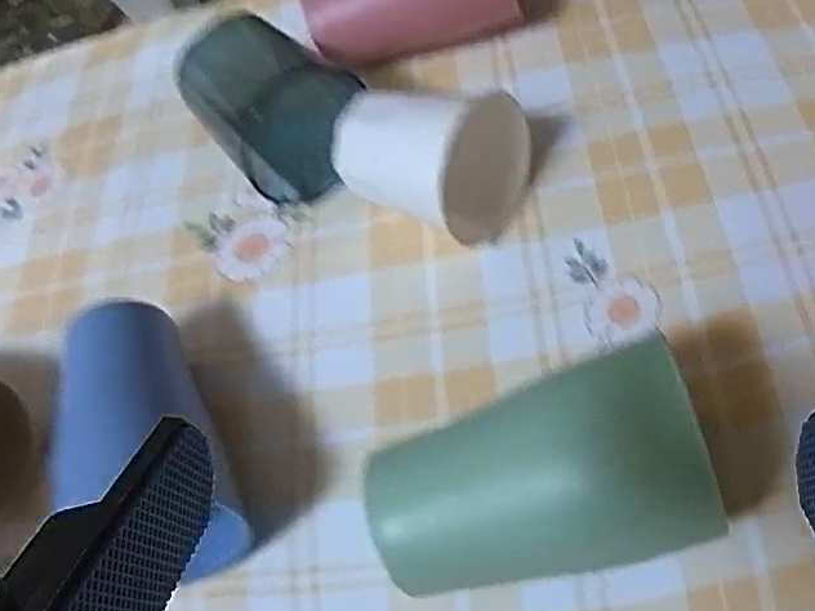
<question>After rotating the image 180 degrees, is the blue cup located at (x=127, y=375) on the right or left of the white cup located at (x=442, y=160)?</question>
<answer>Right</answer>
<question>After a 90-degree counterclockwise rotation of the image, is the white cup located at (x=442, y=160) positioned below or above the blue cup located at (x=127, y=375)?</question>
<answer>Above</answer>
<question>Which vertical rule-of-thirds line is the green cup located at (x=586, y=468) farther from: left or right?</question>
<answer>Left</answer>
